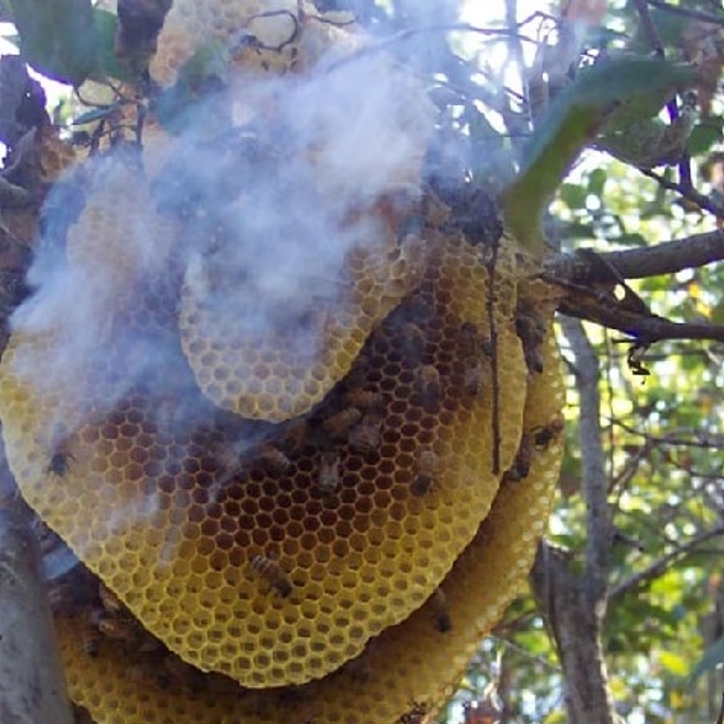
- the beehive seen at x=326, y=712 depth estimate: 74.3 centimetres.
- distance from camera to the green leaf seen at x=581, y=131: 54.5 centimetres.
